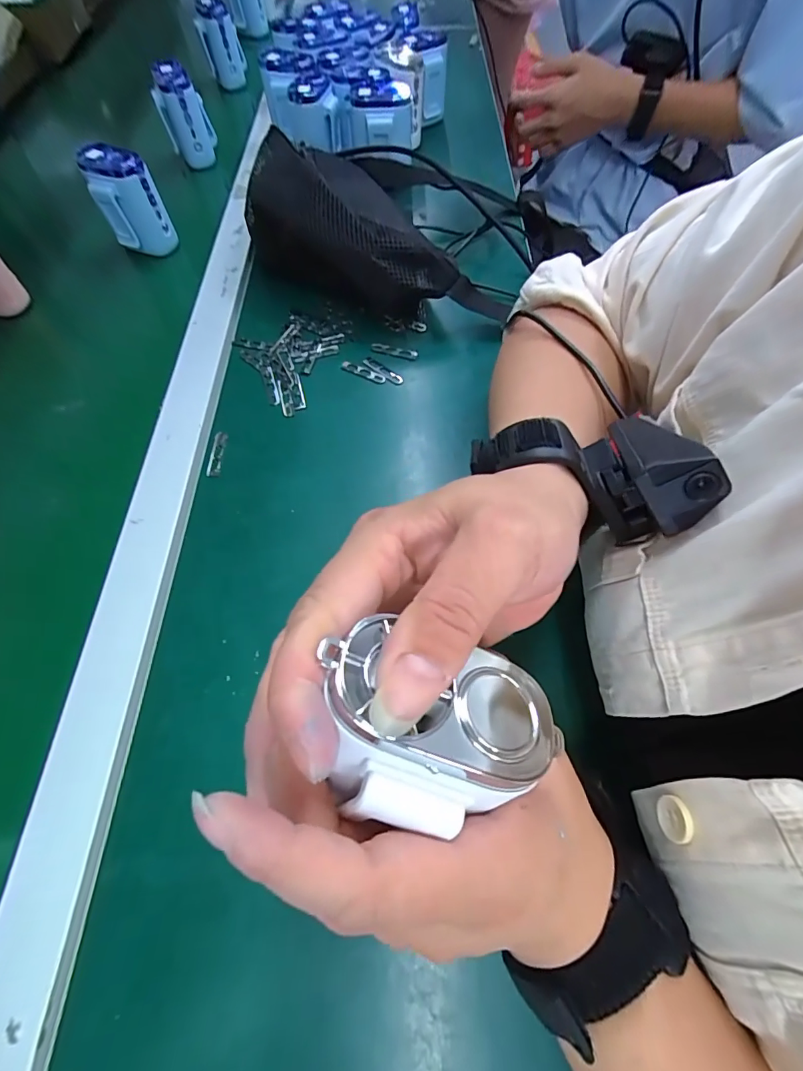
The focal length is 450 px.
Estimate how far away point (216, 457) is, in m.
0.357
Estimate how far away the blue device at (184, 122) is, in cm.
55.2
